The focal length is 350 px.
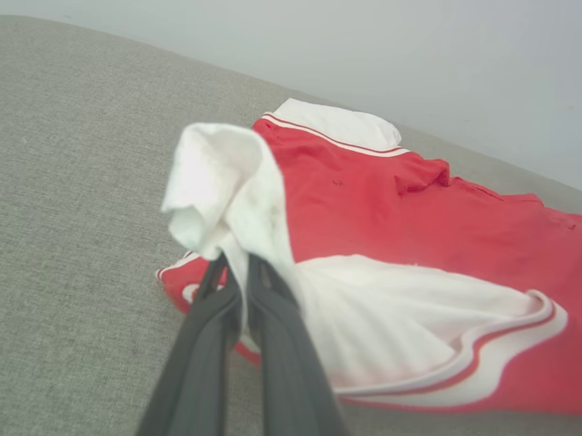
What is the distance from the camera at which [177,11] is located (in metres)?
0.56

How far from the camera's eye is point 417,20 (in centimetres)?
56.6

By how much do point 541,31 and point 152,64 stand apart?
611mm

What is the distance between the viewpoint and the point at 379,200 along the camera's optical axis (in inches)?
12.18

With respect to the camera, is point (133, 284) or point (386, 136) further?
point (386, 136)

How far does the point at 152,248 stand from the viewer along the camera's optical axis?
0.21 metres

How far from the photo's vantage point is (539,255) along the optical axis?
13.70 inches

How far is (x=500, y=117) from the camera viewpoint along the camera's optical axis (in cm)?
68.3

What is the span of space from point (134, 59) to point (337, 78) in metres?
0.37

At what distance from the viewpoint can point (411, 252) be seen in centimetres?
28.4

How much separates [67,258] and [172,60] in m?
0.31

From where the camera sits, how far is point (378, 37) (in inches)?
23.03

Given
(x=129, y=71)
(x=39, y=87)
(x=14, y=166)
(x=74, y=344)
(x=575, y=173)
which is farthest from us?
(x=575, y=173)

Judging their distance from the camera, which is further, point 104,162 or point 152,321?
point 104,162

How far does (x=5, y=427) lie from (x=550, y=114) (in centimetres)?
86.4

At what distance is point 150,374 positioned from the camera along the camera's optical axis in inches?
6.61

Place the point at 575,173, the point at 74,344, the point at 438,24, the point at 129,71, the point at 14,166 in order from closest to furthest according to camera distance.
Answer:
the point at 74,344
the point at 14,166
the point at 129,71
the point at 438,24
the point at 575,173

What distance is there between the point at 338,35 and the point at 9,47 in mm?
470

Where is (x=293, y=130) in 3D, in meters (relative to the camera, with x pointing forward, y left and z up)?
(0.340, -0.002, 0.086)

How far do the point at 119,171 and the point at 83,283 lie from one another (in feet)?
0.31

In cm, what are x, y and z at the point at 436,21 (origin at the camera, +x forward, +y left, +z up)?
(56.8, -23.3, 31.7)

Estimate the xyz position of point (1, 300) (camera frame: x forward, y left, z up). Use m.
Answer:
(0.162, 0.150, -0.043)

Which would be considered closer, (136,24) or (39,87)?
(39,87)
